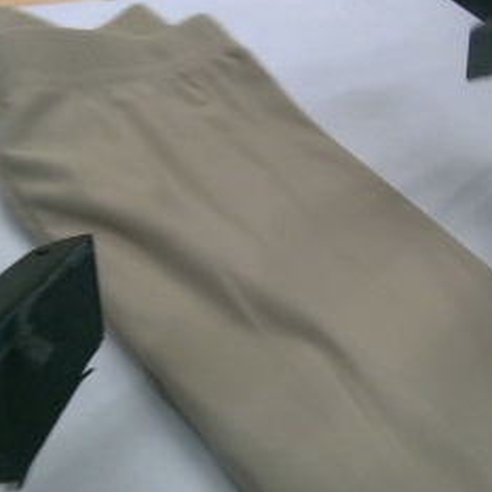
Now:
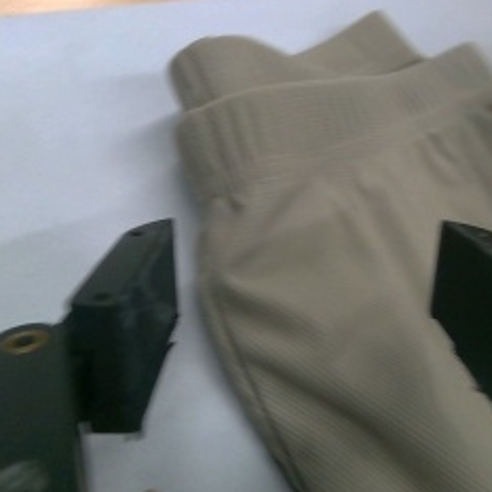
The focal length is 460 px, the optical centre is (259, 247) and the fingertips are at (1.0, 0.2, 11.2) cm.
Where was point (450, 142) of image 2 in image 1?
[197, 77]
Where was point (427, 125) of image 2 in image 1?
[176, 67]
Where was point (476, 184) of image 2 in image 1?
[221, 103]
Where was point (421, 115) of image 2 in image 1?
[169, 60]
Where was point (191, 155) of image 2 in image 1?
out of view
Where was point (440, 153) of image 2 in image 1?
[188, 84]
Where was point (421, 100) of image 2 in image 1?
[168, 51]
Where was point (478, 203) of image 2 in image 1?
[229, 116]
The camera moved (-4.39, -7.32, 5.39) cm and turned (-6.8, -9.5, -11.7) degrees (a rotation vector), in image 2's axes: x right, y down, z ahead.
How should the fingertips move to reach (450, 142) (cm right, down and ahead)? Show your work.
In image 1: (197, 77)
Lens distortion: small
Corrected for the turn = (197, 77) rotated by (6.8, 9.5, 11.7) degrees = (315, 11)
Shift in x = 315 − 450 = -135 px
Pixels from centre = 315 − 259 = 56 px
Depth = (focal length × move right − pixels from centre × move ahead) ÷ shift = (460 × (-4.39) − 56 × 5.39) ÷ (-135) = (-2019.4 − 301.84) ÷ (-135) = -2321.24 ÷ (-135) = 17.2 cm
Right of the camera = (x − centre x) × depth ÷ focal length = (450 − 259) × 17.2 ÷ 460 = 7.1 cm
Down from the camera = (y − centre y) × depth ÷ focal length = (142 − 247) × 17.2 ÷ 460 = -3.9 cm
From the fingertips = (right, down, depth) − fingertips = (7.1, -3.9, 17.2) − (1.0, 0.2, 11.2) = (6.1, -4.1, 6.0) cm
Between the fingers? no
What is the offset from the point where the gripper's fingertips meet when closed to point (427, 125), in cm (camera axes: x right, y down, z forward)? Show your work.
In image 1: (176, 67)
Lens distortion: small
Corrected for the turn = (176, 67) rotated by (6.8, 9.5, 11.7) degrees = (296, -3)
Shift in x = 296 − 427 = -131 px
Pixels from centre = 296 − 259 = 37 px
Depth = (focal length × move right − pixels from centre × move ahead) ÷ shift = (460 × (-4.39) − 37 × 5.39) ÷ (-131) = (-2019.4 − 199.43) ÷ (-131) = -2218.83 ÷ (-131) = 16.9 cm
Right of the camera = (x − centre x) × depth ÷ focal length = (427 − 259) × 16.9 ÷ 460 = 6.2 cm
Down from the camera = (y − centre y) × depth ÷ focal length = (125 − 247) × 16.9 ÷ 460 = -4.5 cm
From the fingertips = (right, down, depth) − fingertips = (6.2, -4.5, 16.9) − (1.0, 0.2, 11.2) = (5.2, -4.7, 5.7) cm
Between the fingers? no
